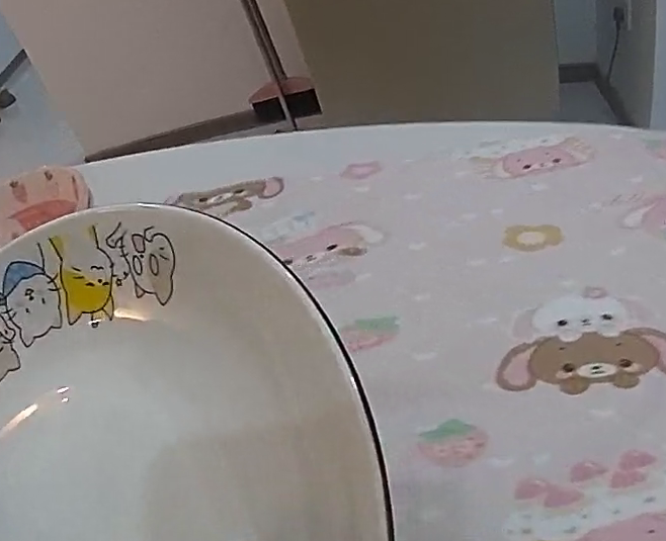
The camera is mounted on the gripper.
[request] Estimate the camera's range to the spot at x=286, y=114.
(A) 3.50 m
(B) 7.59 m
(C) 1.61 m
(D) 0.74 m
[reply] (C)
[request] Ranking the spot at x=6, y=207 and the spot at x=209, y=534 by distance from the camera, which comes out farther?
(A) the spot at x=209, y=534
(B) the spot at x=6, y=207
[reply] (B)
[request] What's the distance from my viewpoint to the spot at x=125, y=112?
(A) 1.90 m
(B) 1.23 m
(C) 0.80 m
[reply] (A)
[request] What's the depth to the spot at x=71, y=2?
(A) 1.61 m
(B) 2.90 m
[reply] (A)
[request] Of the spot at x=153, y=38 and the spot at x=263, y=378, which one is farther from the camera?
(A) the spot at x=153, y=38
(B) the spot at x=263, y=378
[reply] (A)
